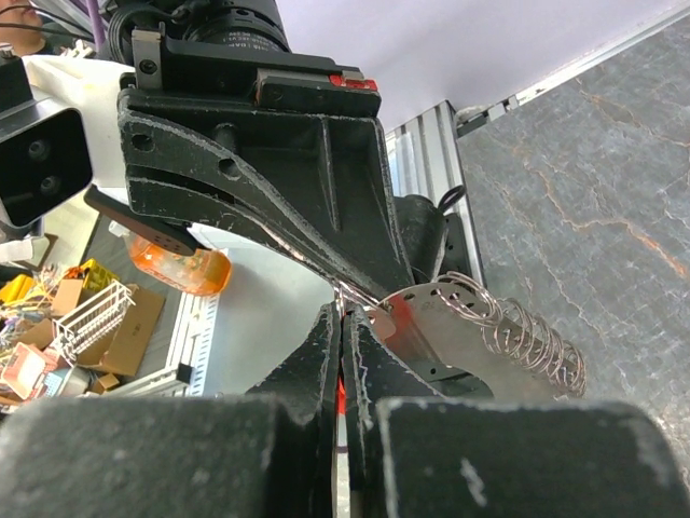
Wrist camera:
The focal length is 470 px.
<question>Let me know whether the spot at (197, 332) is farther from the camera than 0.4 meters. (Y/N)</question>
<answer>Y.</answer>
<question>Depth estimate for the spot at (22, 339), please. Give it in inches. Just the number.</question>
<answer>104.1</answer>
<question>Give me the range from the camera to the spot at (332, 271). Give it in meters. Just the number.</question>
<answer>0.169</answer>
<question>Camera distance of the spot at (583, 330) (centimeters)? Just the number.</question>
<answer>41.0</answer>
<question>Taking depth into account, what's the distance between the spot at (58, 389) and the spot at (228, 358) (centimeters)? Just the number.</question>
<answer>221.6</answer>
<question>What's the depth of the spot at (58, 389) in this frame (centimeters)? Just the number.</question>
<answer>242.2</answer>
